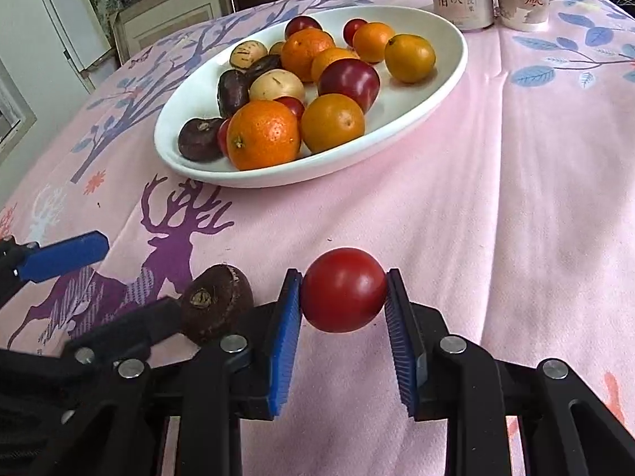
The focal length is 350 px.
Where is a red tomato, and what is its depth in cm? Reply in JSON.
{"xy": [343, 287], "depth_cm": 10.7}
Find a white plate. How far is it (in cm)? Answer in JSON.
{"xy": [399, 102], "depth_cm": 23.6}
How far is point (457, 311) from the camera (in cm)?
13.6
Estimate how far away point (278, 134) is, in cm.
18.0
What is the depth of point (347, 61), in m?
0.212
